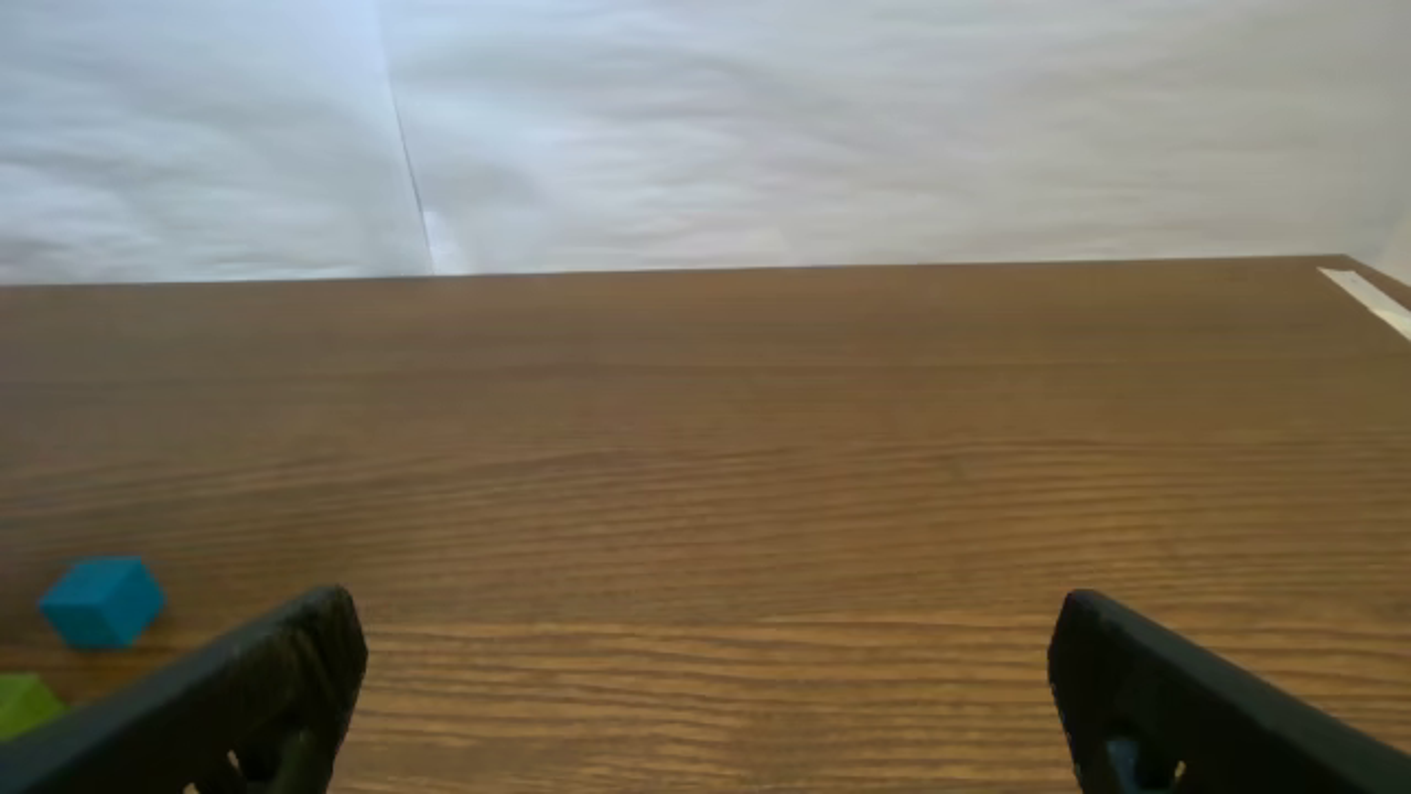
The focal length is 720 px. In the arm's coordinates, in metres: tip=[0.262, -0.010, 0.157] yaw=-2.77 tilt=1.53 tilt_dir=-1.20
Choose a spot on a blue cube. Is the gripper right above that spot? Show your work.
Blue cube: at (100, 601)
Where the gripper would land: below the picture
Gap right in the picture ~ -0.256 m
Gap up in the picture ~ 0.139 m
Picture right, in the arm's axes = (cos(yaw), sin(yaw)) = (cos(-2.77), sin(-2.77)) = (-0.932, -0.363)
Picture up, in the arm's axes = (-sin(yaw), cos(yaw)) = (0.363, -0.932)
Move = gap right * picture right + gap up * picture up = -0.256 * (-0.932, -0.363) + 0.139 * (0.363, -0.932) = (0.289, -0.037) m
New position = tip + move = (0.262, -0.010) + (0.289, -0.037) = (0.551, -0.047) m
Length of the move = sqrt(0.289**2 + (-0.037)**2) = 0.291 m
Lined up (within 0.02 m)? 0.291 >= 0.02, so no
